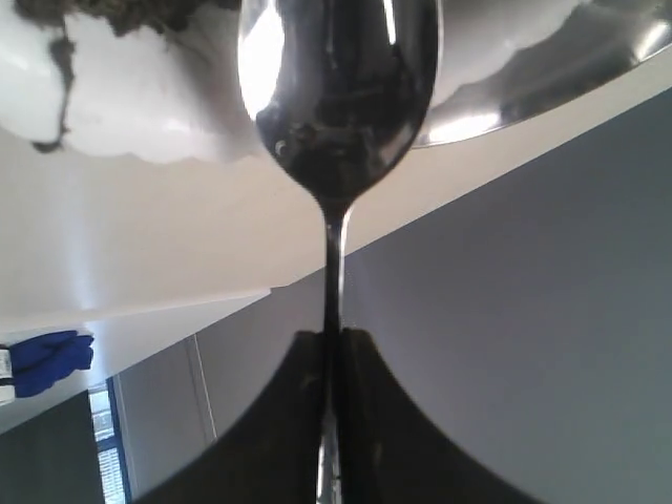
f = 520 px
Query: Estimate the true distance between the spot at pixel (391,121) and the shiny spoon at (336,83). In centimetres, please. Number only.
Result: 1.4
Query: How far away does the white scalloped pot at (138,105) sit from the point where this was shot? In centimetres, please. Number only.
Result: 11.0
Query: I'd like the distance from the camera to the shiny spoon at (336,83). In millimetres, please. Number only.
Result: 105
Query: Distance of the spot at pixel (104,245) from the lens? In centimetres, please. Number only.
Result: 39.4
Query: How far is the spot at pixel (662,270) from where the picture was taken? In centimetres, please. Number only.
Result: 72.9
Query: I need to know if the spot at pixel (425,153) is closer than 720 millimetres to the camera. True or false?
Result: True
